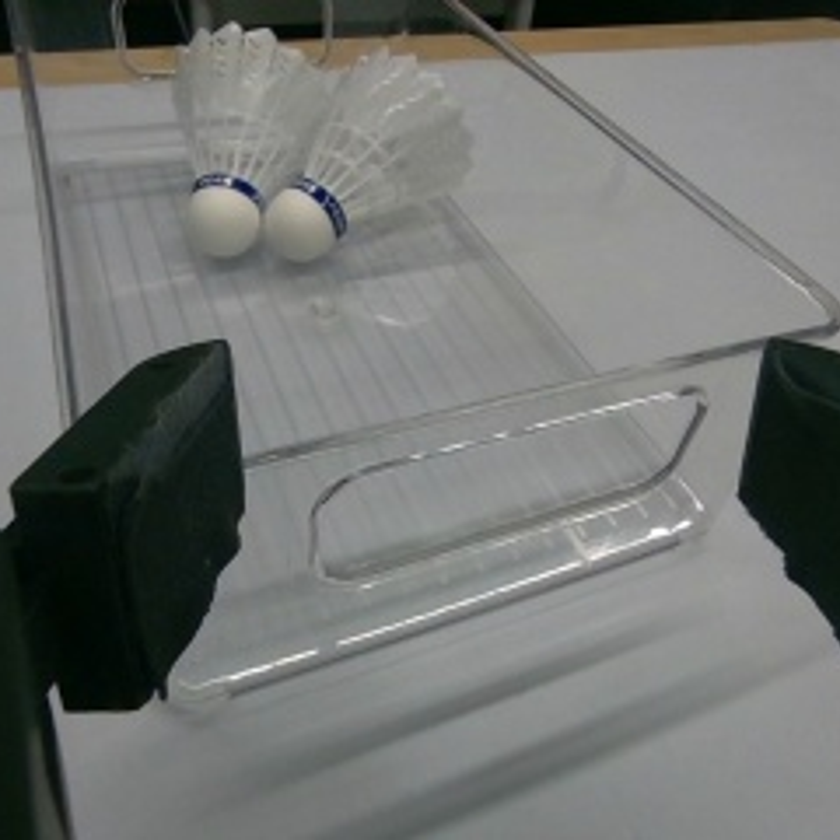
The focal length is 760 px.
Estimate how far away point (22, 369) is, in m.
0.231
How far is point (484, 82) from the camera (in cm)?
28.1
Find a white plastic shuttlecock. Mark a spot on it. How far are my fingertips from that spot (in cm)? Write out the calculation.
Where the fingertips would meet: pixel (509, 434), depth ≈ 11.2 cm
White plastic shuttlecock: pixel (246, 85), depth ≈ 27.4 cm
Forward = object depth - fingertip depth = 27.4 - 11.2 = 16.2 cm
Right of the fingertips ≈ -8.0 cm
Down from the fingertips ≈ -12.3 cm
Straight-line distance = √(forward² + right² + down²) = √(16.2² + (-8.0)² + (-12.3)²) = 21.9 cm
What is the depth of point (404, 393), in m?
0.241
